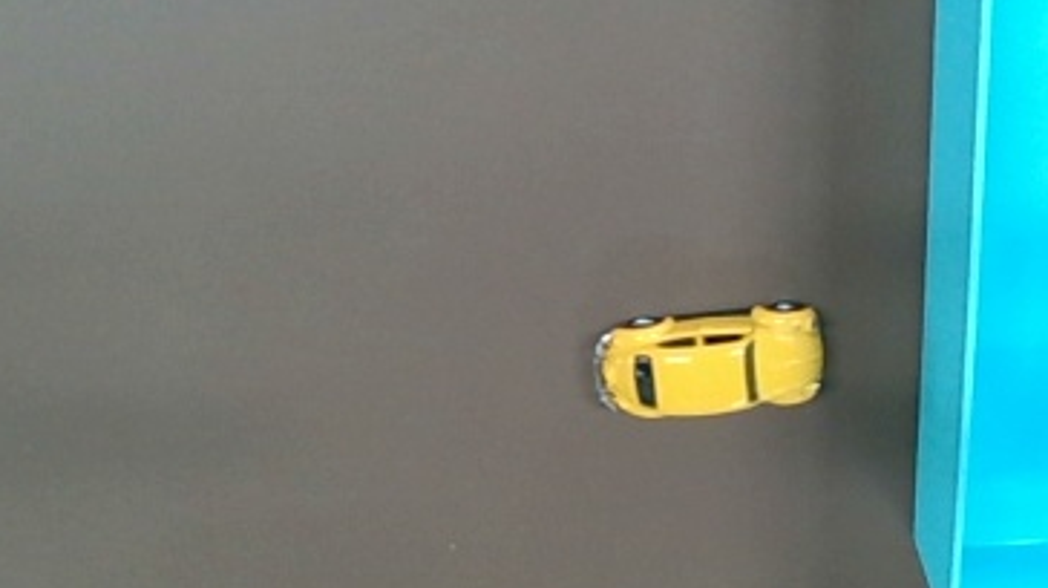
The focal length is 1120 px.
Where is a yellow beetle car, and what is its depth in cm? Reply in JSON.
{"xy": [735, 358], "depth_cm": 51.6}
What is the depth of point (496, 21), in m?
0.503
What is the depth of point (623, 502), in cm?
57.0
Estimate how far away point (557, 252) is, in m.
0.533
